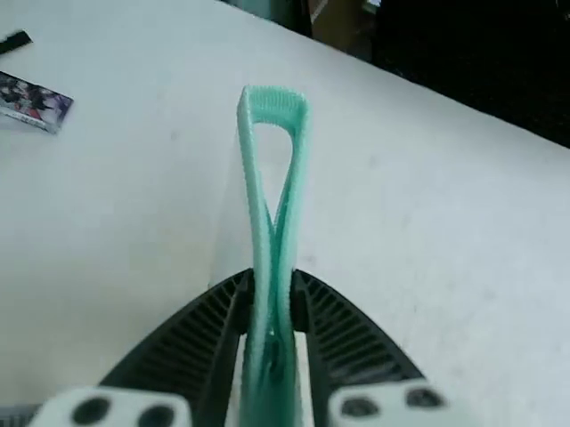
- What's the depth to the spot at pixel (x=260, y=38)? (in centimetres)
= 51.5
- What's the depth to the spot at pixel (x=196, y=68)? (in centimetres)
= 49.6
- What's the depth to the spot at pixel (x=505, y=189)? (in centimetres)
= 41.7
